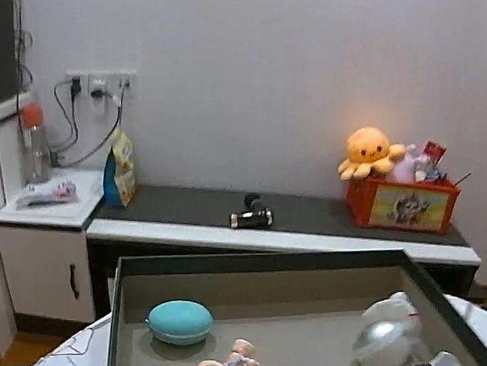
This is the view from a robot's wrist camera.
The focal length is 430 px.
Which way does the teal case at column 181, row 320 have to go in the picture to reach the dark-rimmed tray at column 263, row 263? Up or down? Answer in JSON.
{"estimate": "up"}

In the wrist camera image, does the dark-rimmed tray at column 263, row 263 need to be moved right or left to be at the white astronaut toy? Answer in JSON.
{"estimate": "right"}

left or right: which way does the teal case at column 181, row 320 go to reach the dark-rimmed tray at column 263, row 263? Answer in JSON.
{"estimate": "right"}

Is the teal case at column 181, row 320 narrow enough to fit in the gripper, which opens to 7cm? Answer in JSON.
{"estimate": true}

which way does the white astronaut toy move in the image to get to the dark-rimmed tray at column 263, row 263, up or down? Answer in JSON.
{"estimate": "up"}

